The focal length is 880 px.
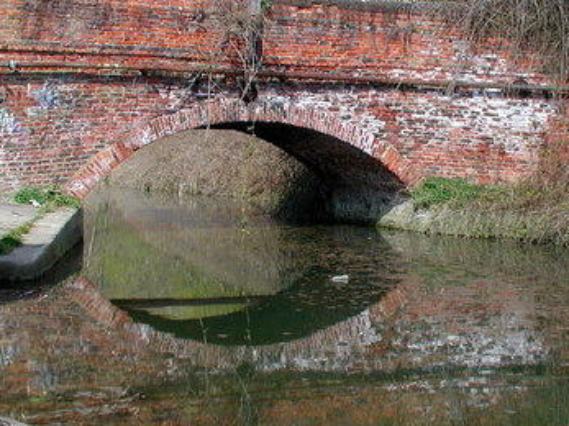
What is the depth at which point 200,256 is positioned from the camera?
11256 mm

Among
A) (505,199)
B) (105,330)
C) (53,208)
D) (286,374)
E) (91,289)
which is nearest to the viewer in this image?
(286,374)

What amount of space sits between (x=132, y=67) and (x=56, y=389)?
612 centimetres

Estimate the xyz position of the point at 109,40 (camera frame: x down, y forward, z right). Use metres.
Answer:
(-2.02, 10.40, -2.03)

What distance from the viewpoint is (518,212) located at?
11692 millimetres

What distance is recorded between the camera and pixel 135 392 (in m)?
4.87

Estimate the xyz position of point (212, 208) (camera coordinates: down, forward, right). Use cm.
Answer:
(-8, 1759, -141)

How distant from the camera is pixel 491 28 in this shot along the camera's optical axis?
39.8 ft

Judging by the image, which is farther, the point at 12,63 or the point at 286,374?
the point at 12,63

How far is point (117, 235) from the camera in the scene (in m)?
13.5

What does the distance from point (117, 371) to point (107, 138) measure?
219 inches

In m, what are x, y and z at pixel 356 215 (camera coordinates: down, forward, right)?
(0.04, 14.33, 1.18)

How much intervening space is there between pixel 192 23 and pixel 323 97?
6.46 ft

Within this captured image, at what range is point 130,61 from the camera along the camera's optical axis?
34.2ft

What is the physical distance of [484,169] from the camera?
12.4 m

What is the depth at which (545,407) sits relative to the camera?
468 centimetres

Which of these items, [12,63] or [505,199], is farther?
[505,199]

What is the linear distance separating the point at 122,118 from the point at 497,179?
5353mm

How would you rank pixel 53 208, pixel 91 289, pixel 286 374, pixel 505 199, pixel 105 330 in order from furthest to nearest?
1. pixel 505 199
2. pixel 53 208
3. pixel 91 289
4. pixel 105 330
5. pixel 286 374

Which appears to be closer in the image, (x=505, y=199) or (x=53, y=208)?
(x=53, y=208)

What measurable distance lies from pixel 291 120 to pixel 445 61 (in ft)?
8.02

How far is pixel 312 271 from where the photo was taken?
9624 mm

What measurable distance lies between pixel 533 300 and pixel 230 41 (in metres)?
5.21
